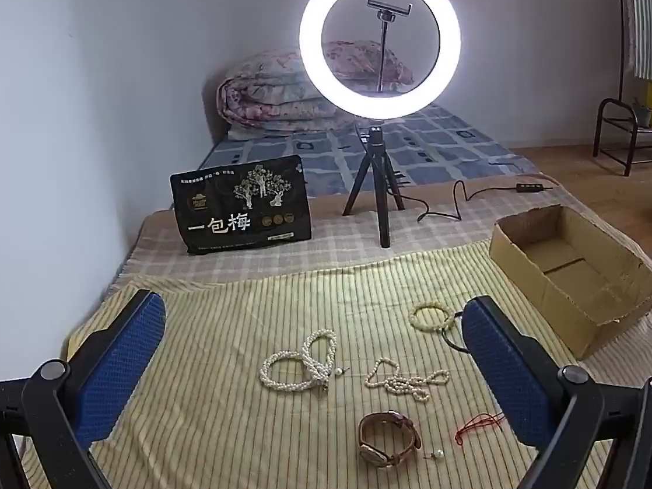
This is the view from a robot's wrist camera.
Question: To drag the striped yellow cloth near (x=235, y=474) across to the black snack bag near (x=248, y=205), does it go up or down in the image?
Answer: up

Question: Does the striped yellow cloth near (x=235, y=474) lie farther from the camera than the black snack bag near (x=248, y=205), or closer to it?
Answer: closer

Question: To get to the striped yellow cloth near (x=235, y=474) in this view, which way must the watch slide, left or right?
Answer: left

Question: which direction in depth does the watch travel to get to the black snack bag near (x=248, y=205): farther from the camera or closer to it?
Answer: farther

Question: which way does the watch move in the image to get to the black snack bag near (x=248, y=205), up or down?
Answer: up

